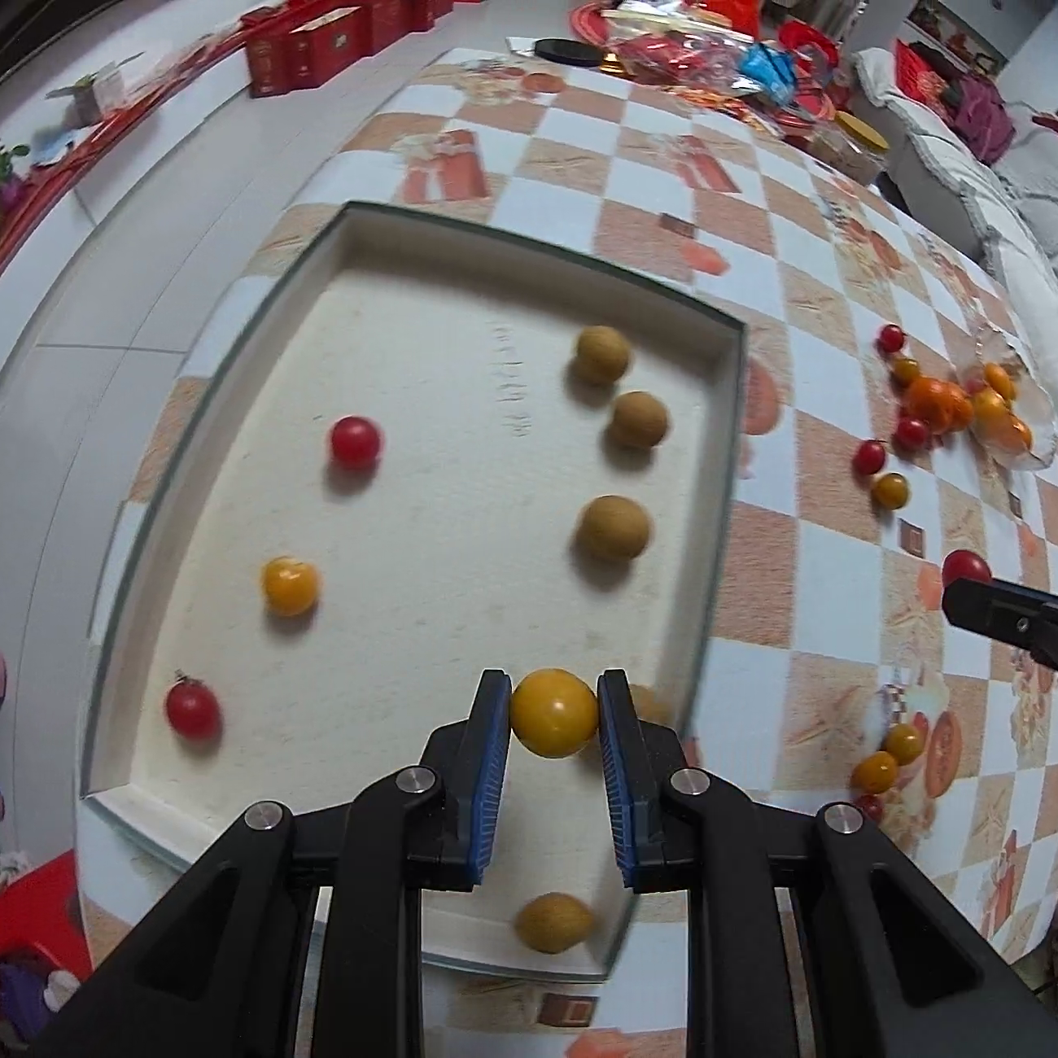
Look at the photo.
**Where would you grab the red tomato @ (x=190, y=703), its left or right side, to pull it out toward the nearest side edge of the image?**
Left

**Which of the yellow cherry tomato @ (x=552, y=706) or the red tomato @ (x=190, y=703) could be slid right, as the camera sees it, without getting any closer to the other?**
The yellow cherry tomato

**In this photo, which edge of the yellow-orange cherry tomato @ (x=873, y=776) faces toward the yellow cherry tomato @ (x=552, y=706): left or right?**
Left

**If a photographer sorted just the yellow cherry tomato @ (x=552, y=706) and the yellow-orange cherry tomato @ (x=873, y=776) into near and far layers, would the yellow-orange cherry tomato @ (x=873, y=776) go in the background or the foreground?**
The background

